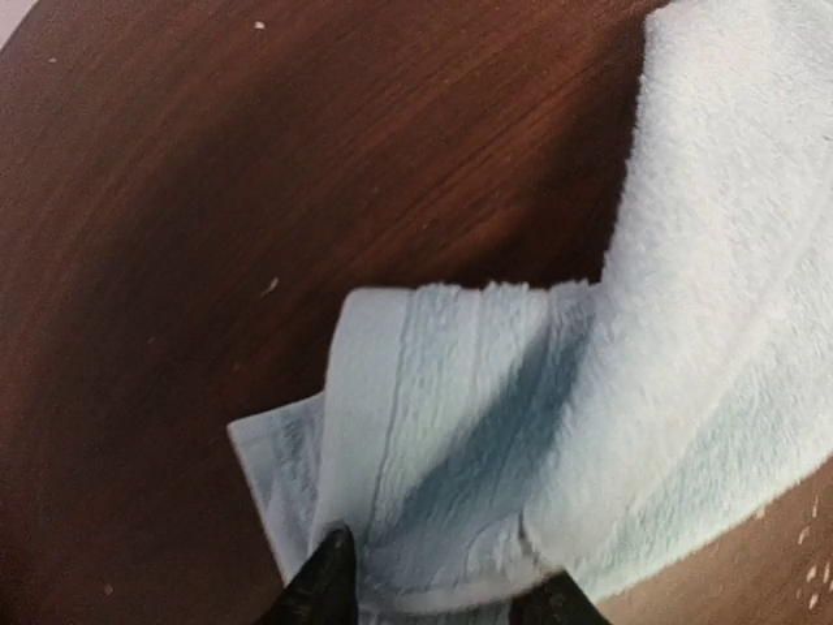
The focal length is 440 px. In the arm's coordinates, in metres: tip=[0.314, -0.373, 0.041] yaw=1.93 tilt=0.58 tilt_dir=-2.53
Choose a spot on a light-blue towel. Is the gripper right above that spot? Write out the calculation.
Light-blue towel: at (501, 436)
Where the gripper would land: (445, 523)
Gap right in the image ≈ 0.016 m
Gap up in the image ≈ 0.027 m
Image right, in the arm's axes = (cos(yaw), sin(yaw)) = (cos(1.93), sin(1.93)) = (-0.352, 0.936)
Image up, in the arm's axes = (-sin(yaw), cos(yaw)) = (-0.936, -0.352)
Move = gap right · image right + gap up · image up = 0.016 · (-0.352, 0.936) + 0.027 · (-0.936, -0.352) = (-0.031, 0.005) m
New position = tip + move = (0.314, -0.373) + (-0.031, 0.005) = (0.283, -0.368) m
Length of the move = √((-0.031)² + 0.005²) = 0.031 m
Lined up (within 0.02 m)? 0.031 ≥ 0.02, so no
